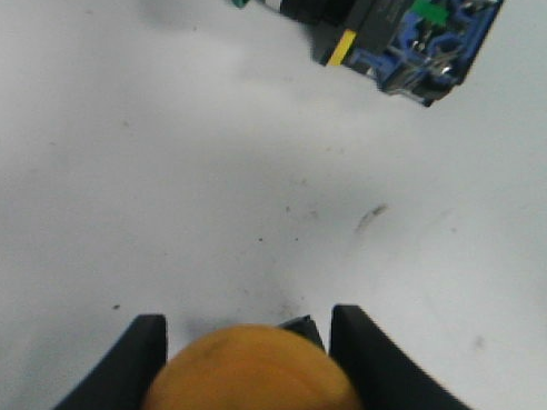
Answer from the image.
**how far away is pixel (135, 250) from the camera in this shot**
around 19.0 cm

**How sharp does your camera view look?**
The image is soft and somewhat blurry, with little fine detail.

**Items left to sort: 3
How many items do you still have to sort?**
3 items

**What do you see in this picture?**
I see a rounded orange object between dark gripper fingers at the bottom, a pale surface with small dark marks, and part of a dark device with blue, green and yellow parts at the top.

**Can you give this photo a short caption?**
A gripper holding a rounded orange object above a pale, marked surface.

